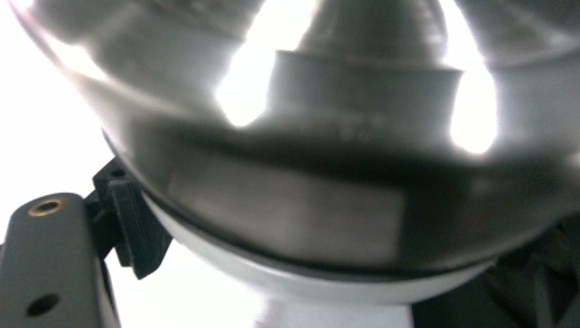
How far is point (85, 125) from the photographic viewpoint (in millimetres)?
246

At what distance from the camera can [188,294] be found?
17.5cm

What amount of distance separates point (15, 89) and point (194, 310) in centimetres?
26.1

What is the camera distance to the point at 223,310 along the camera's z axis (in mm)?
171

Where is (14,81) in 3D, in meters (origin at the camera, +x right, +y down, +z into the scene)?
(-0.253, -0.076, 0.270)

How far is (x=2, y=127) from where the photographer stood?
23.7cm

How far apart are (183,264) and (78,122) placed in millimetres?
160

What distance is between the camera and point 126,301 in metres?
0.17

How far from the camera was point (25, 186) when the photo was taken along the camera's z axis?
20.8 centimetres

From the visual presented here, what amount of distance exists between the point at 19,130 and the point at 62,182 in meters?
0.07

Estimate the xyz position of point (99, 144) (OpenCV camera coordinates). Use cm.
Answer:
(-15.2, -1.6, 23.5)

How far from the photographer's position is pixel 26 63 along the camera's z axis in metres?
0.29

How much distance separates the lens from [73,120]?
0.811 ft

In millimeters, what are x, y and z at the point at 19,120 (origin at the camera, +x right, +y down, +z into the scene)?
(-223, -36, 243)

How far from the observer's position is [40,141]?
23.2 cm

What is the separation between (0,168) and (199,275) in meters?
0.17

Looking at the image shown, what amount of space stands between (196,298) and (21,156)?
17.7 centimetres
